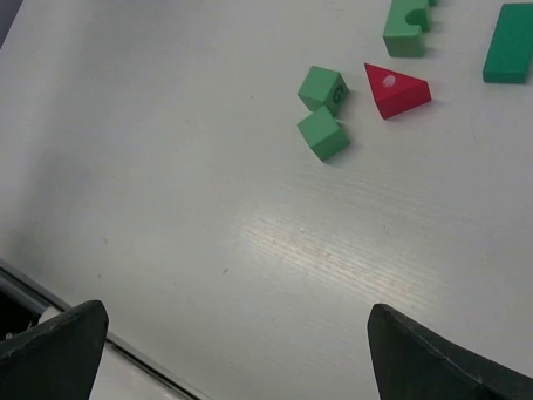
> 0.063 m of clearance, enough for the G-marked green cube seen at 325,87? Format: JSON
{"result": true}
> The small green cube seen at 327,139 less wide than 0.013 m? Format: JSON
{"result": false}
